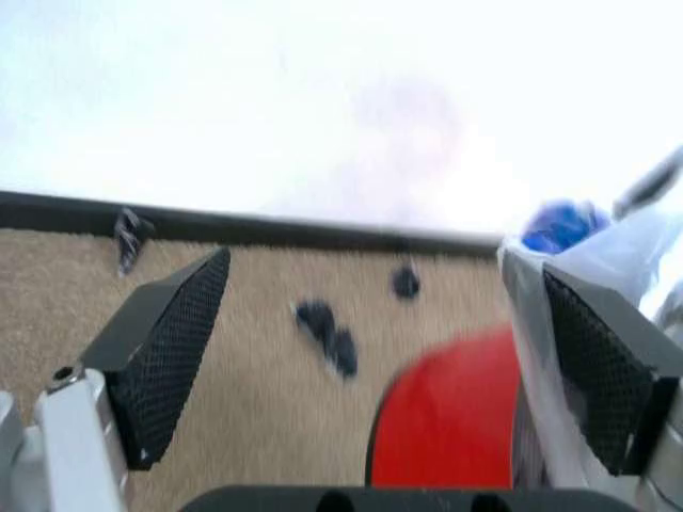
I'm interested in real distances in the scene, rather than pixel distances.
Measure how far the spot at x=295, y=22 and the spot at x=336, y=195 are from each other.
Close to 198 mm.
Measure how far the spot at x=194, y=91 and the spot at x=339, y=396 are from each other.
Close to 336 mm.
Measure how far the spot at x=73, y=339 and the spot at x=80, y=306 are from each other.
Close to 31 mm.
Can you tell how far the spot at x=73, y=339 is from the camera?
It's about 398 mm away.
